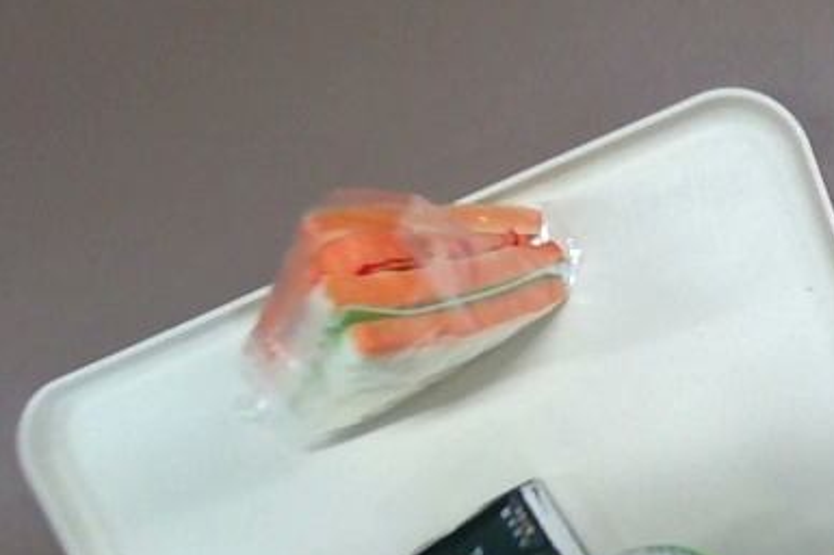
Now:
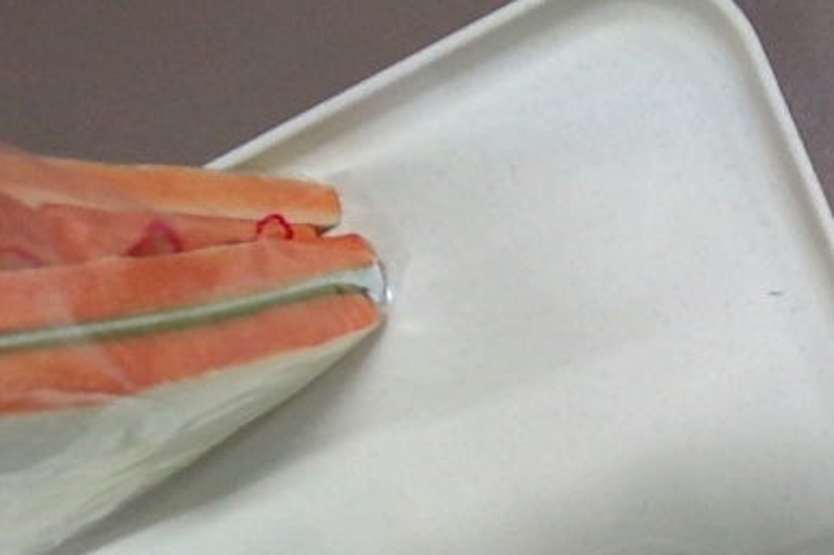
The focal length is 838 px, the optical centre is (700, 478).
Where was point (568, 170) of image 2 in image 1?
[687, 209]
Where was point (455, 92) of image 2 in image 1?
[619, 157]
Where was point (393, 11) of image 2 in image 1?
[581, 104]
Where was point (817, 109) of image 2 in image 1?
out of view
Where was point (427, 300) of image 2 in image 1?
[594, 284]
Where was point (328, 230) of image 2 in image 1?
[534, 238]
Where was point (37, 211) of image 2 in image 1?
[418, 234]
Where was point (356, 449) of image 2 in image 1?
[543, 375]
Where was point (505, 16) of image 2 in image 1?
[657, 117]
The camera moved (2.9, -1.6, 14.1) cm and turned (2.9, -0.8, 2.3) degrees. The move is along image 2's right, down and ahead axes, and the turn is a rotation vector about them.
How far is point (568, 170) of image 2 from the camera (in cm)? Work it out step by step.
Same point in image 1: (687, 209)
Lens distortion: small
Without the rotation = (687, 209) rotated by (-2.9, 0.8, -2.3) degrees = (689, 256)
Parallax in x = 689 - 568 = 121 px
Pixels from centre = 689 - 700 = -11 px
Depth = (focal length · move right - pixels from centre · move ahead) / parallax = (838 · 2.9 - (-11) · 14.1) / 121 = (2430.2 - (-155.1)) / 121 = 2585.3 / 121 = 21.4 cm
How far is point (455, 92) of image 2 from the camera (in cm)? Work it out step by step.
Same point in image 1: (619, 157)
Lens distortion: small
Without the rotation = (619, 157) rotated by (-2.9, 0.8, -2.3) degrees = (620, 208)
Parallax in x = 620 - 455 = 165 px
Pixels from centre = 620 - 700 = -80 px
Depth = (focal length · move right - pixels from centre · move ahead) / parallax = (838 · 2.9 - (-80) · 14.1) / 165 = (2430.2 - (-1128)) / 165 = 3558.2 / 165 = 21.6 cm
